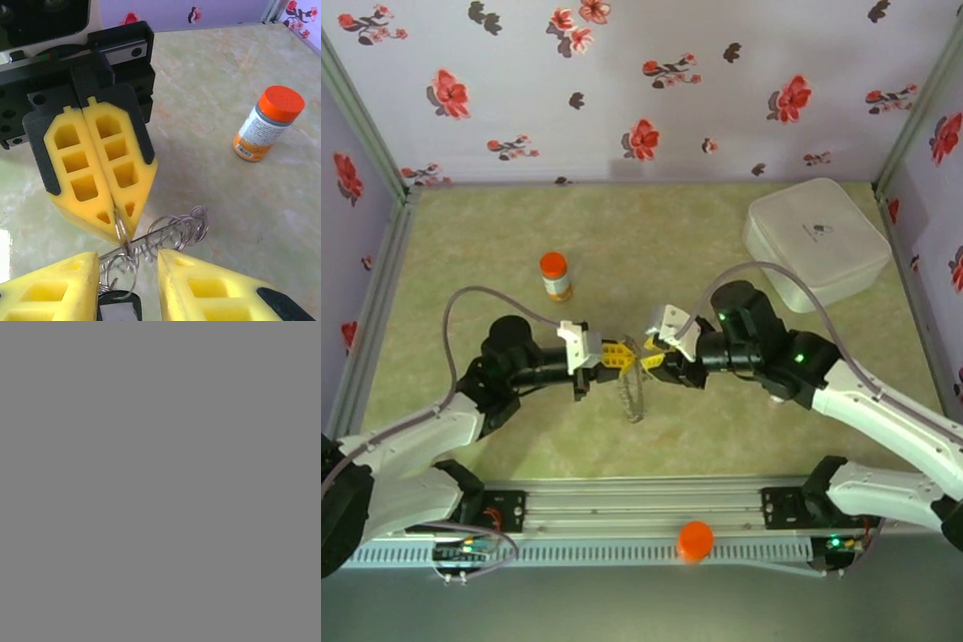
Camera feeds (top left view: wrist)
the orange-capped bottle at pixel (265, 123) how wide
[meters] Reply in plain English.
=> Just about 0.048 m.
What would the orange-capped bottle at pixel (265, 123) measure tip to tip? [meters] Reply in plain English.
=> That's around 0.115 m.
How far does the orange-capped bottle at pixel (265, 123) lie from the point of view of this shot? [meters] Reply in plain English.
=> I'd estimate 0.342 m.
